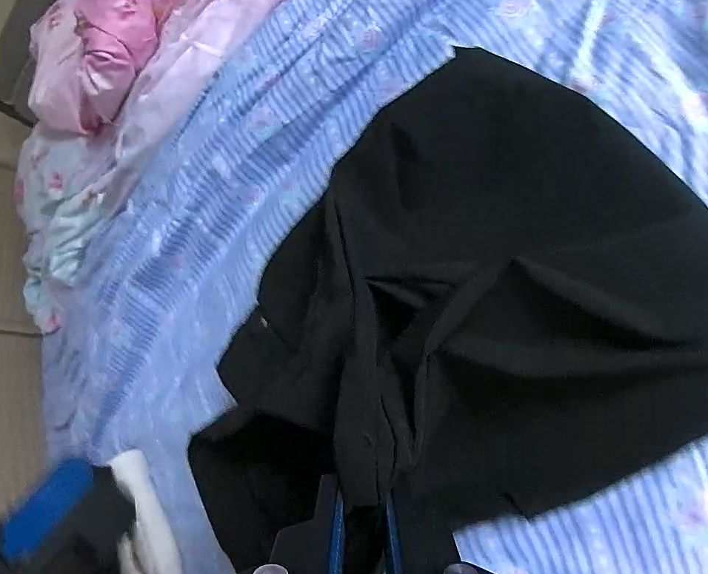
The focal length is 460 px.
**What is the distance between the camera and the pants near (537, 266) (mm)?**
183 millimetres

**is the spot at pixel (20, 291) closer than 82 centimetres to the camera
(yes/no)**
No

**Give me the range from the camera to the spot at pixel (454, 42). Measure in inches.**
10.6 inches

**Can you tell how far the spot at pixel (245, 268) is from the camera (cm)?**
36.2 centimetres

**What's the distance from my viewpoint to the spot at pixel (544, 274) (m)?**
0.180 metres

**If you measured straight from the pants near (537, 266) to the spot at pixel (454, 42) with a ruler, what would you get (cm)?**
17.7 centimetres

